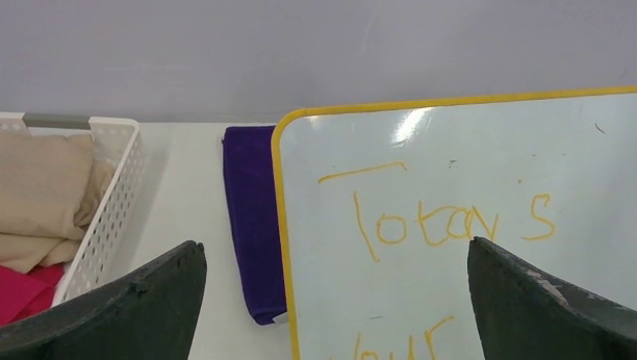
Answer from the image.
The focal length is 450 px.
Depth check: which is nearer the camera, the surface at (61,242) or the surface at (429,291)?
The surface at (429,291)
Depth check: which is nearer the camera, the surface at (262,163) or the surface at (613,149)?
The surface at (613,149)
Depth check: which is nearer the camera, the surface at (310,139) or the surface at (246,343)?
The surface at (310,139)
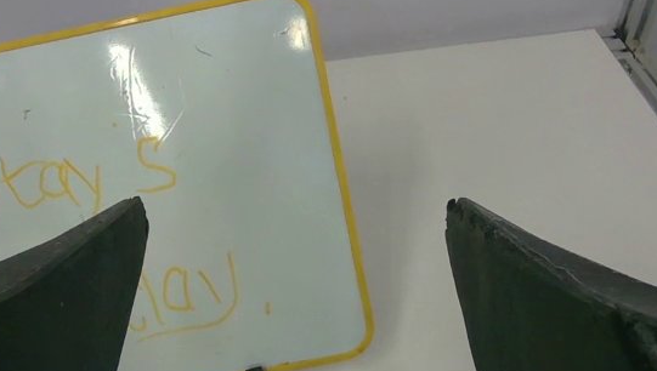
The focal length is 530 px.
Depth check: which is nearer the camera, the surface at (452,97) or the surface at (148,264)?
The surface at (148,264)
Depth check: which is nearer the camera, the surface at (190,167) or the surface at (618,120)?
The surface at (190,167)
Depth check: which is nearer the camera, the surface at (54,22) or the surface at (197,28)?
The surface at (197,28)
